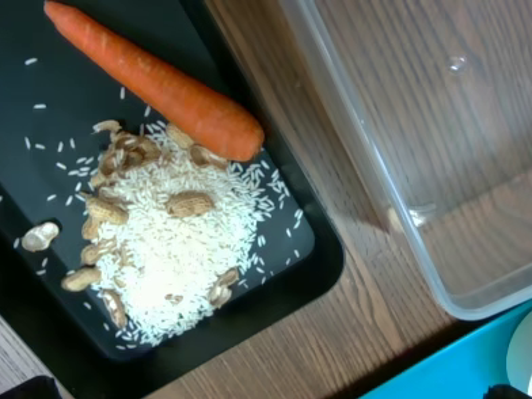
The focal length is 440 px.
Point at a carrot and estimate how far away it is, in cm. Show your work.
Pixel: (215, 121)
Endpoints: (139, 97), (161, 61)
Size in pixels = √((161 - 139)² + (97 - 61)²) = 42 px
Actual size ≈ 2.2 cm
Distance = focal length · actual size / size in pixels = 440 · 2.2 / 42 = 23.0 cm
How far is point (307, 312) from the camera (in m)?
0.308
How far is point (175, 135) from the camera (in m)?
0.256
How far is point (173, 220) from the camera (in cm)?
26.6
